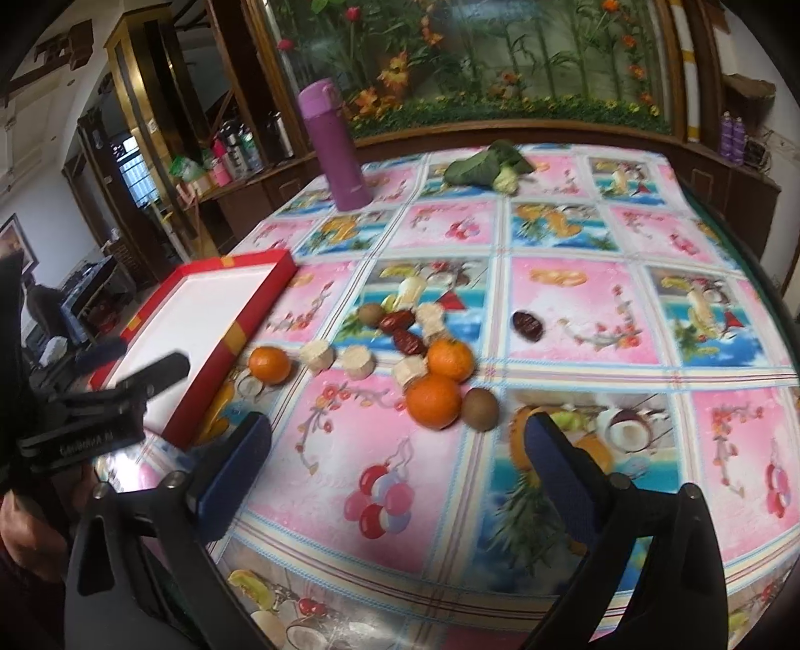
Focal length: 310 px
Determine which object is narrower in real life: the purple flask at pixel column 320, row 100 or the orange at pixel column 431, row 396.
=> the orange
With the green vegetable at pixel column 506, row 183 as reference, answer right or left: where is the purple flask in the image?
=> left
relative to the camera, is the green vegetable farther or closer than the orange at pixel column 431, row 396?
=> farther
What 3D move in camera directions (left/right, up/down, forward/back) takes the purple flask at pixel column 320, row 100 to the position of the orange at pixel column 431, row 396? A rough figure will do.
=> right: 125 mm, down: 359 mm and back: 171 mm
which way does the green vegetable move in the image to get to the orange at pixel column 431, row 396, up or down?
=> down
